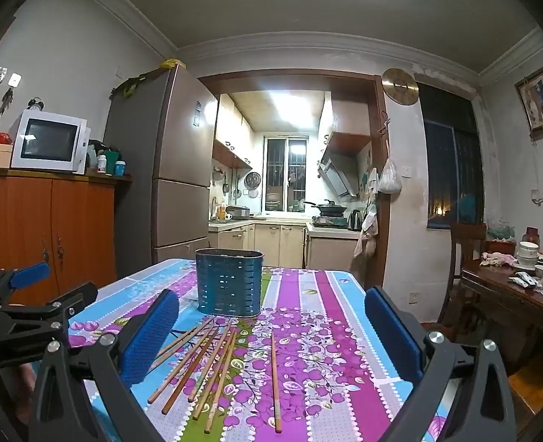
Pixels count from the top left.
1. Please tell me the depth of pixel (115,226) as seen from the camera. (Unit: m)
1.092 metres.
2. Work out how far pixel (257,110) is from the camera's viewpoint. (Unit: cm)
289.1 centimetres.
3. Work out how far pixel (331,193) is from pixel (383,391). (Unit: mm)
3468 millimetres.
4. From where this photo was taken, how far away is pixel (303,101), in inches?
99.4 inches.
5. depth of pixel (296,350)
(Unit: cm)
34.5 centimetres.
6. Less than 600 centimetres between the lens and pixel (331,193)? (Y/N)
Y.
